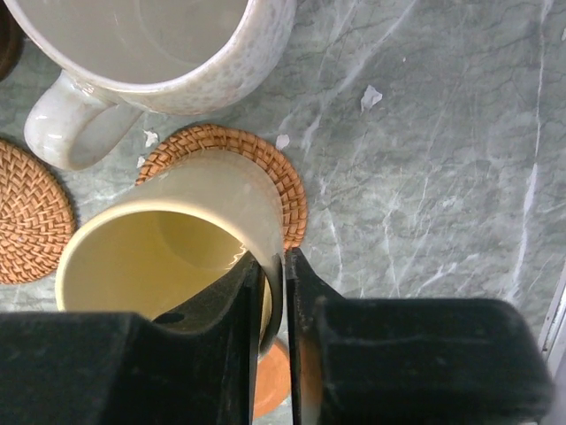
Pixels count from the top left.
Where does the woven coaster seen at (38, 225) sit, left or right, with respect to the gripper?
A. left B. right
A.

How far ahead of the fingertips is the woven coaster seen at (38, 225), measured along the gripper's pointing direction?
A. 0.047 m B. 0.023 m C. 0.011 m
A.

